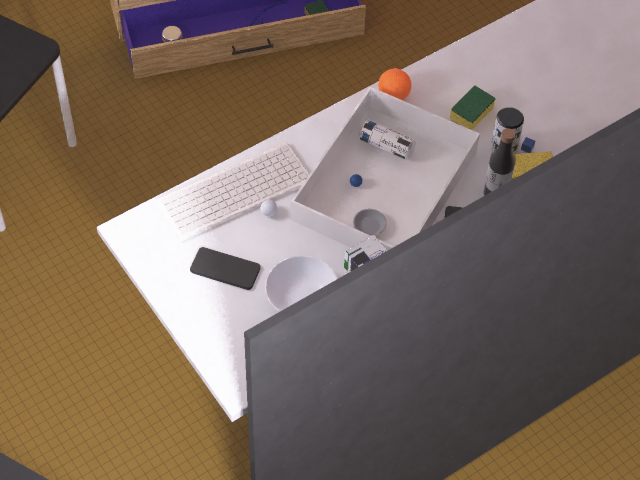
**Question:** How long would a straight line from the can at (510, 122) to the phone at (225, 268) be? Answer in metres. A rough figure will do. Number only.
**Answer:** 0.8

**Question:** How far into the scene is the sponge at (472, 107), counting from the camera? Answer in metres. A rough figure will do. Number only.
**Answer:** 3.5

**Question:** Find the distance between the bottle at (501, 163) and the sponge at (472, 107). Answer in metres. A rough figure will do. Number only.
**Answer:** 0.3

**Question:** the depth at the phone at (225, 268)? Answer in metres. A rough figure will do. Number only.
**Answer:** 3.3

**Question:** Say the depth of the bottle at (501, 163). Answer in metres. A rough figure will do. Number only.
**Answer:** 3.3

**Question:** Out of the can at (510, 122) and pixel (236, 38), which is closer in?
**Answer:** can at (510, 122)

